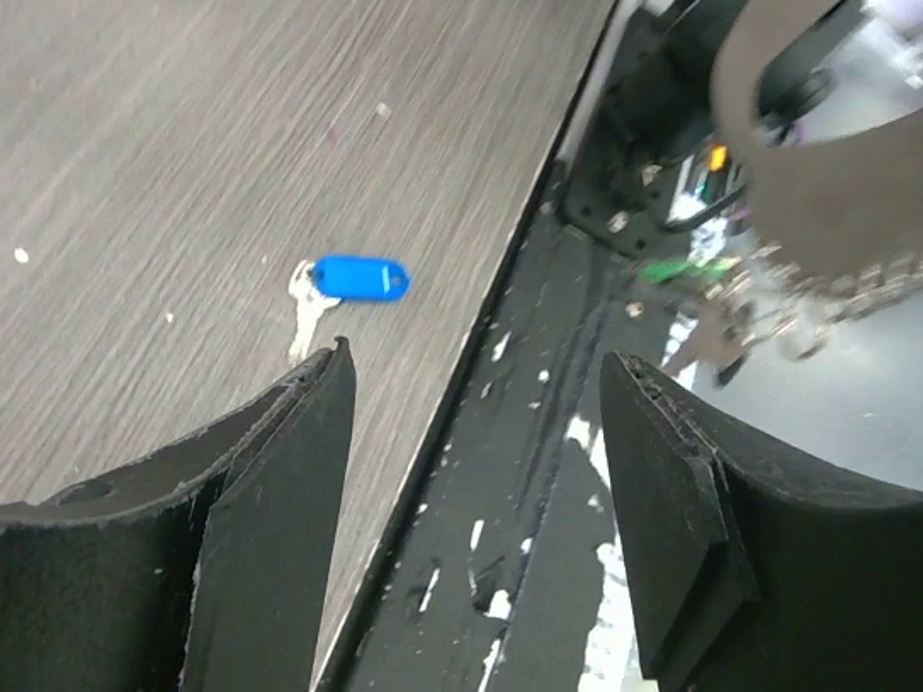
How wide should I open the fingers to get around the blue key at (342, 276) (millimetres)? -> 21 mm
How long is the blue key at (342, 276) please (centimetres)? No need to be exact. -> 5 cm
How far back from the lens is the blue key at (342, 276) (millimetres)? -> 324 mm
